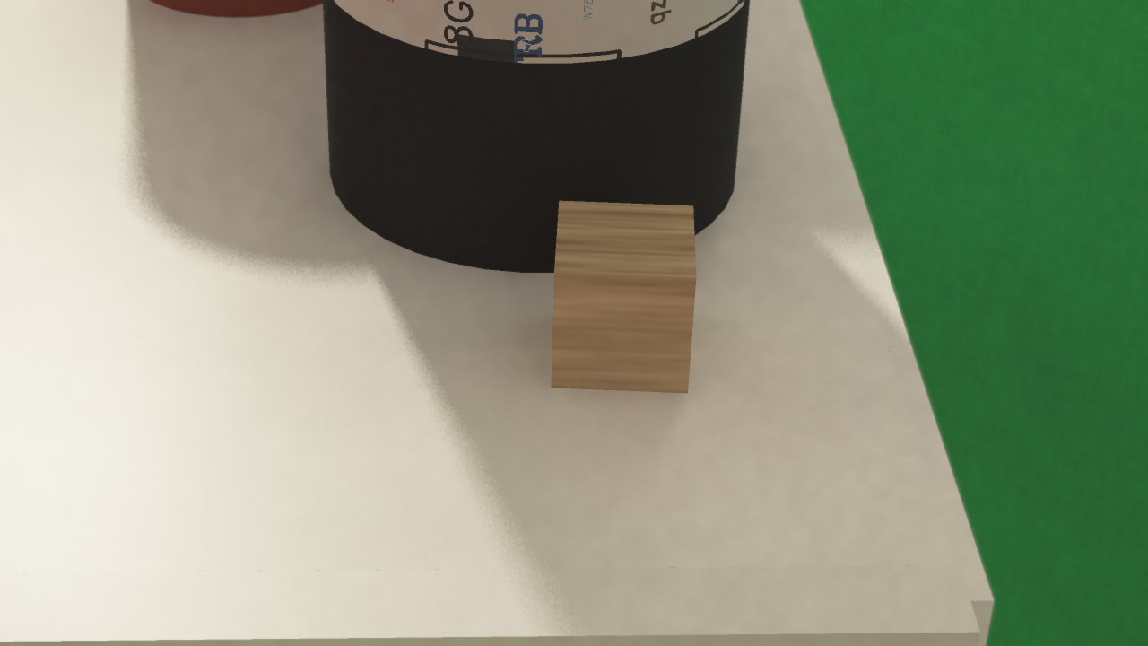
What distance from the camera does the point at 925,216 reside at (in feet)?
3.083

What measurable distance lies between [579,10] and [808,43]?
117mm

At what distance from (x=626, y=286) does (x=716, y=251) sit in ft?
0.166

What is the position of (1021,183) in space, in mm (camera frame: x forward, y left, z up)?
(894, -194, 60)

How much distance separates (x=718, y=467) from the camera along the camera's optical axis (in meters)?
0.312

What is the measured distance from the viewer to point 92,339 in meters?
0.335

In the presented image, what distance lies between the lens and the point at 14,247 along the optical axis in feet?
1.176

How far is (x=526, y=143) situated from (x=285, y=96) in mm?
84

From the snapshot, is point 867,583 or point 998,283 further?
point 998,283

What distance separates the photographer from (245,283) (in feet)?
1.151

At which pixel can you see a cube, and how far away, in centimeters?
(623,297), 31.8 centimeters

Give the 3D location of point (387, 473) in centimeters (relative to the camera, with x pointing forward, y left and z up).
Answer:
(30.8, 2.8, -2.2)

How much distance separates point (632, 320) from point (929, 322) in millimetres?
661

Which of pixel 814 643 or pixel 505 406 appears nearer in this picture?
pixel 814 643

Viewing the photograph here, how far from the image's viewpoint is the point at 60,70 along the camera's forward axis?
415 mm

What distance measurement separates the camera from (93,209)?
1.213 ft

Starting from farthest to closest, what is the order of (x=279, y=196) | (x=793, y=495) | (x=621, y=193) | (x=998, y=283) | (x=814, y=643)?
(x=998, y=283) → (x=279, y=196) → (x=621, y=193) → (x=793, y=495) → (x=814, y=643)

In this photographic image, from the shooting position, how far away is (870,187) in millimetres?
956
